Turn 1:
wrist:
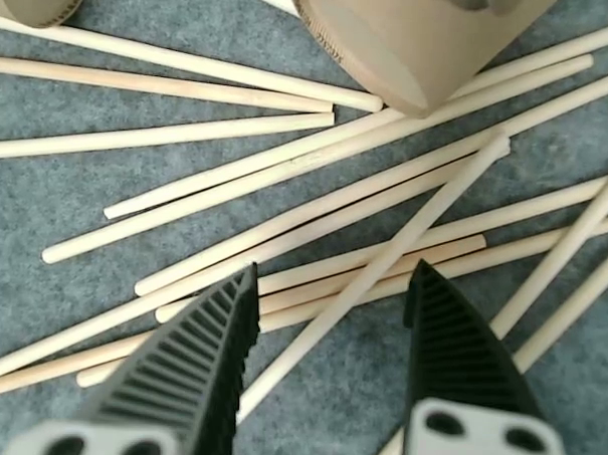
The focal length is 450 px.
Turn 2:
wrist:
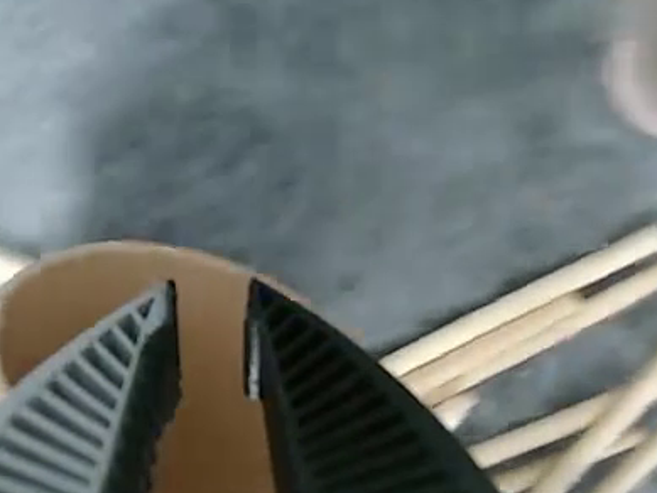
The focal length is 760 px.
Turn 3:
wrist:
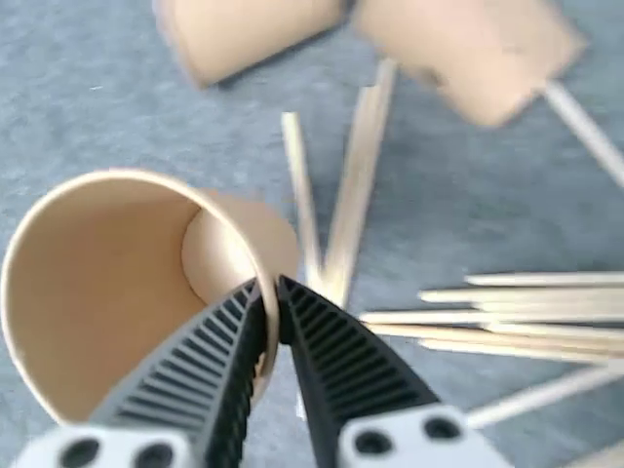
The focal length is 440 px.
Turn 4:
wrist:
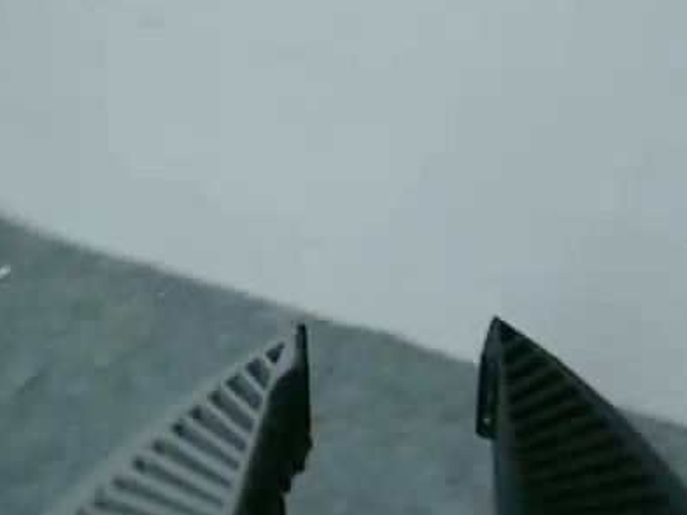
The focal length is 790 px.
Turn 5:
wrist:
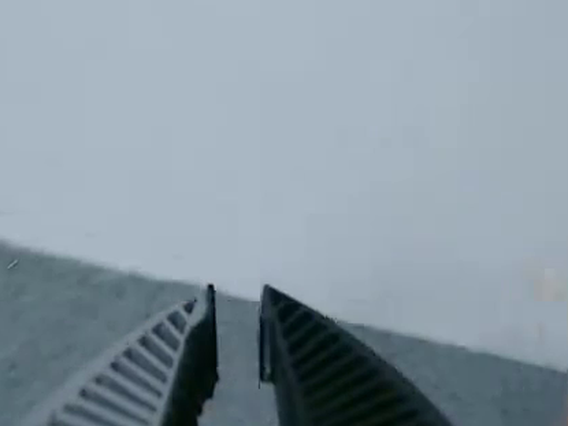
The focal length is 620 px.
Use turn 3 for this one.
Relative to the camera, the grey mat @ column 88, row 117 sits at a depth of 30.8 cm.
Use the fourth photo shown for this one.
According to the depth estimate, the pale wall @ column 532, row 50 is 40.8 cm from the camera.
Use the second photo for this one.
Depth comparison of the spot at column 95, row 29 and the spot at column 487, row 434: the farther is the spot at column 487, row 434.
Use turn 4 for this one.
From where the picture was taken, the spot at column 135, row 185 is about 54.7 cm away.
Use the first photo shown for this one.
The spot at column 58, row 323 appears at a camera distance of 14.9 cm.
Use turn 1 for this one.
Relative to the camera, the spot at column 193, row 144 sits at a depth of 14.7 cm.
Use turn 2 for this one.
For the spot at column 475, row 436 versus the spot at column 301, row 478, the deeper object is the spot at column 475, row 436.
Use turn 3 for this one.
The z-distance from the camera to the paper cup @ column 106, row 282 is 17.0 cm.
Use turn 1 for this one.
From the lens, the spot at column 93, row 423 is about 8.2 cm away.
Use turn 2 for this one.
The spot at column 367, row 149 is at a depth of 15.8 cm.
